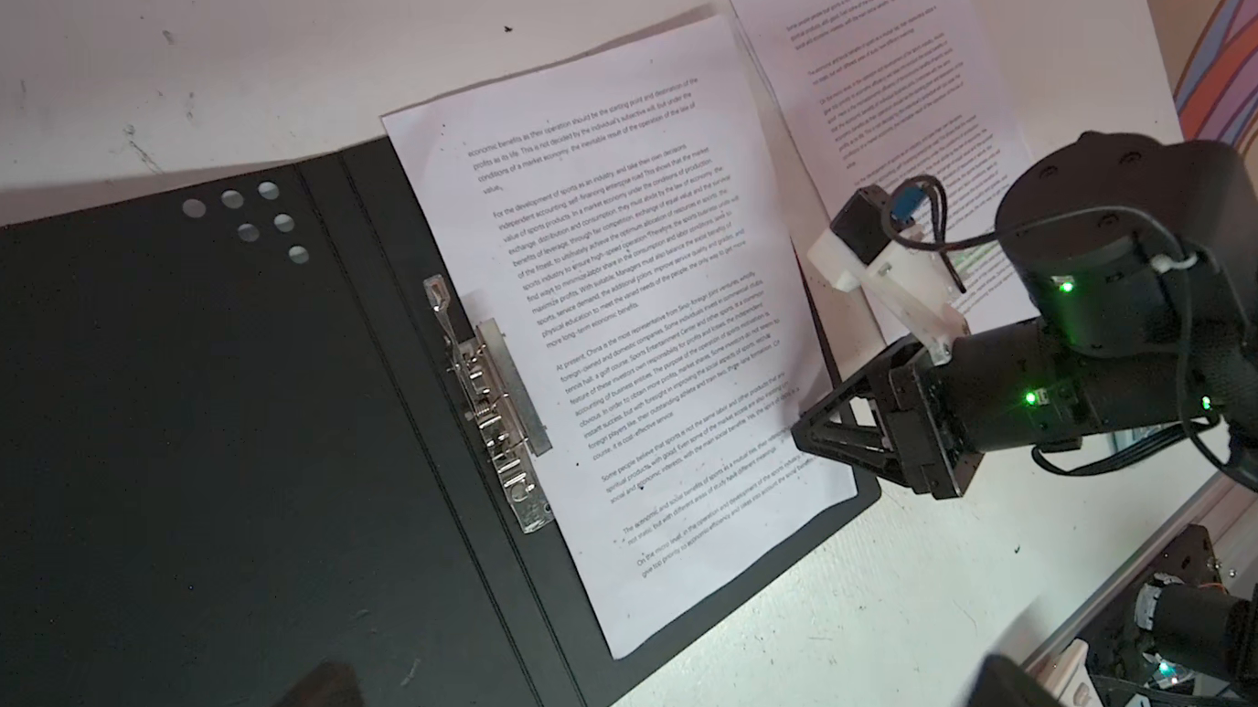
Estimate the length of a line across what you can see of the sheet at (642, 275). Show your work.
Actual size ≈ 29.8 cm
Opposite edges: (553, 67), (762, 554)
Size in the image = √((762 − 553)² + (554 − 67)²) = 530 px
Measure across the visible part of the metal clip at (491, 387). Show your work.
Actual size ≈ 13.3 cm
Opposite edges: (442, 277), (551, 520)
Size in the image = √((551 − 442)² + (520 − 277)²) = 266 px
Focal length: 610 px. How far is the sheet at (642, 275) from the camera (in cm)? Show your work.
Depth = focal length × actual size / size in the image = 610 × 29.8 / 530 = 34.3 cm
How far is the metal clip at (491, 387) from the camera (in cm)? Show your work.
Depth = focal length × actual size / size in the image = 610 × 13.3 / 266 = 30.5 cm
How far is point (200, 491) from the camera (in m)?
0.269
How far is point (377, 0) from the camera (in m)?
0.312
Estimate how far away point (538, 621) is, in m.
0.327
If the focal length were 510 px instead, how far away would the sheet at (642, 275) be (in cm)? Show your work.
Depth = focal length × actual size / size in the image = 510 × 29.8 / 530 = 28.7 cm
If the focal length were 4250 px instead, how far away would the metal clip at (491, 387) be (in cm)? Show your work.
Depth = focal length × actual size / size in the image = 4250 × 13.3 / 266 = 212.5 cm
